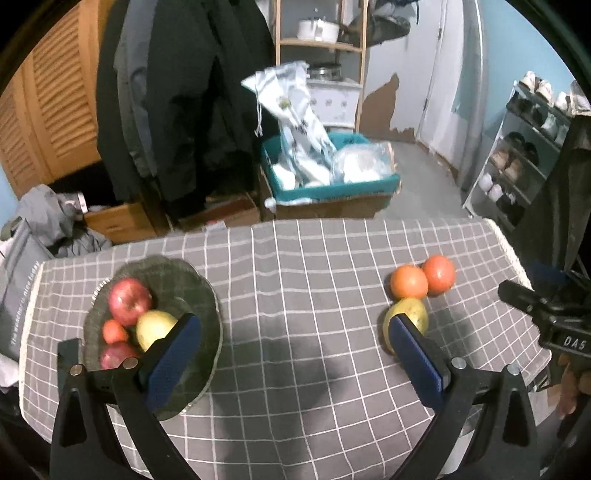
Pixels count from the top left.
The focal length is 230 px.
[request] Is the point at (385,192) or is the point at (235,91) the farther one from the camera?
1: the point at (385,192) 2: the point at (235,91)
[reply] 1: the point at (385,192)
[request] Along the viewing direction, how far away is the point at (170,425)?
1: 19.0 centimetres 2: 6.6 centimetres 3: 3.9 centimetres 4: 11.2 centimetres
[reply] 1: 19.0 centimetres
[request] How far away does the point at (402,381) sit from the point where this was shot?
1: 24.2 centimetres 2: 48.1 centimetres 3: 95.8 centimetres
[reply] 1: 24.2 centimetres
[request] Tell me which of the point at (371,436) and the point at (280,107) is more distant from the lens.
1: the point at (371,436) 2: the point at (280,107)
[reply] 2: the point at (280,107)
